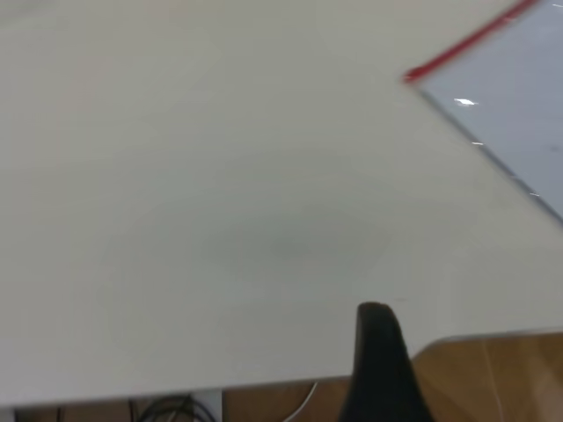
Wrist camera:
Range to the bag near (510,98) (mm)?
559 millimeters
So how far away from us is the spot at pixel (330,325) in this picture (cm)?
46.8 centimeters
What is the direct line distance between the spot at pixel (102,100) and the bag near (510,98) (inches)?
16.8 inches
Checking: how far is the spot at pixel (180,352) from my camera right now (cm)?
46.3 centimeters
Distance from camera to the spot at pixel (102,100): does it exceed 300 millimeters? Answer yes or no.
yes
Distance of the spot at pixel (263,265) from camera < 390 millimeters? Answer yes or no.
no
